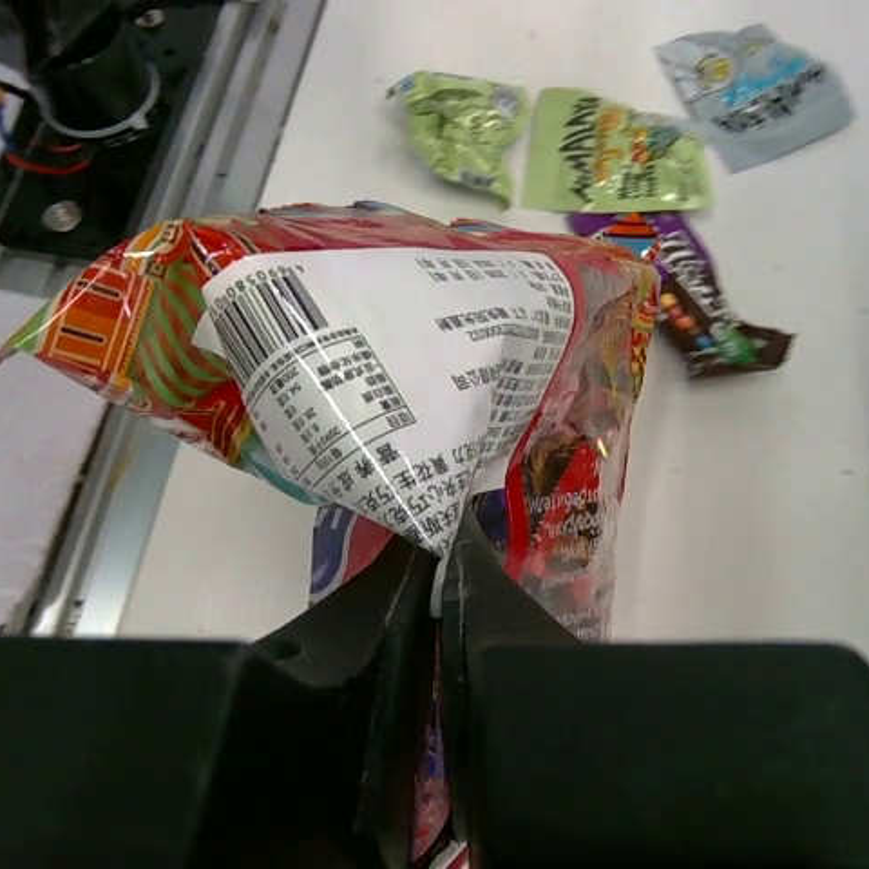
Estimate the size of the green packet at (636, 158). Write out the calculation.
True span ≈ 10.3 cm
Edges: (528, 145), (706, 167)
Apparent span = √((706 − 528)² + (167 − 145)²) = 179 px
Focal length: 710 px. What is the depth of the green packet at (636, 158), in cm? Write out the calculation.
Distance from the camera = focal length × true span / apparent span = 710 × 10.3 / 179 = 40.9 cm
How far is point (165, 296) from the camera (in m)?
0.116
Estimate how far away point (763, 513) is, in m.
0.345
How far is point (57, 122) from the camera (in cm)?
38.2
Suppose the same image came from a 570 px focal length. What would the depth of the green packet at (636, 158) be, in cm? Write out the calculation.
Distance from the camera = focal length × true span / apparent span = 570 × 10.3 / 179 = 32.8 cm
